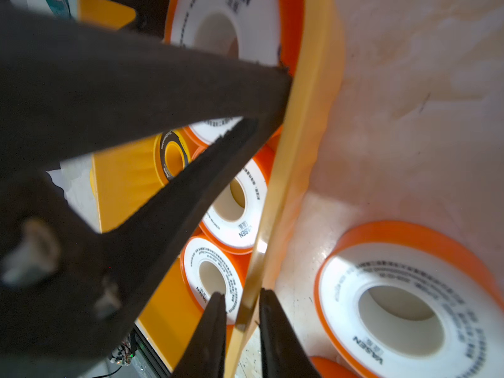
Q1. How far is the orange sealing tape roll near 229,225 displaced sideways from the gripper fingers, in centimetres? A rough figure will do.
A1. I'd say 1 cm left.

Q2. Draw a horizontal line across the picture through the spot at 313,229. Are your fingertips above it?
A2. No.

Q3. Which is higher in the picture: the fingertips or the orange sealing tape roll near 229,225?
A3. The orange sealing tape roll near 229,225 is higher in the picture.

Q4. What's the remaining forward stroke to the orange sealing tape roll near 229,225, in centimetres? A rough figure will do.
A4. It's 6 cm.

